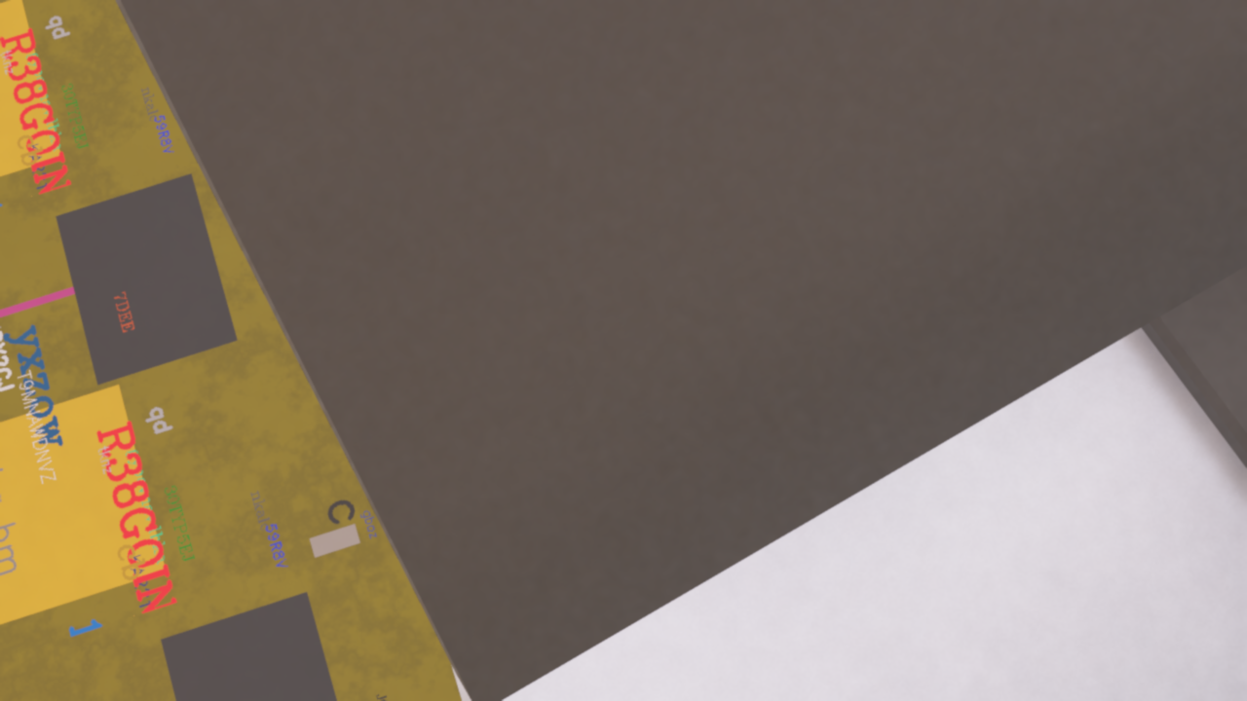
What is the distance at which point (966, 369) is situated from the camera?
42.1 cm

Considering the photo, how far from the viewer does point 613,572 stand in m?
0.411

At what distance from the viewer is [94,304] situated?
132.6cm

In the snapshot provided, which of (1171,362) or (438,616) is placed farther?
(1171,362)

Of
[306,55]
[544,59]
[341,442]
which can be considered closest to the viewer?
[306,55]

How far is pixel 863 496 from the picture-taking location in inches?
21.31

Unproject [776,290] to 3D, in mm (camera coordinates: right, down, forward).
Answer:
(21, -8, 350)

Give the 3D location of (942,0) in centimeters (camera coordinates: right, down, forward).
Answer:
(3.9, -4.2, 30.3)

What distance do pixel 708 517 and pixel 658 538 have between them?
0.010 meters

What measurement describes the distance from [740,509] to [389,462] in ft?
0.343

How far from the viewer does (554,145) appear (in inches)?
11.07

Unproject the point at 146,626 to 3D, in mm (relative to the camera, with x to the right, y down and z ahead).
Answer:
(-239, 138, 1252)

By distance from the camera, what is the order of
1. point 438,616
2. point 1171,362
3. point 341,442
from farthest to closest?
point 1171,362 → point 438,616 → point 341,442

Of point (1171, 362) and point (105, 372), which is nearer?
point (1171, 362)

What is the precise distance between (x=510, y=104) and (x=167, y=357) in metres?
1.067

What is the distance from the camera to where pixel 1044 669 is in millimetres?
523

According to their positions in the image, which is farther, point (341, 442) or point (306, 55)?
point (341, 442)

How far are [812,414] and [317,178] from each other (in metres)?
0.155

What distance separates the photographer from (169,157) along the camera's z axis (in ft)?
4.457

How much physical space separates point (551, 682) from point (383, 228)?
10.55 inches

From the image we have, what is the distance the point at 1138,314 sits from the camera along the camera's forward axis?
0.447 metres

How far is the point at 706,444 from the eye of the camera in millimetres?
385

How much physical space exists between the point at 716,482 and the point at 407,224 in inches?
5.28
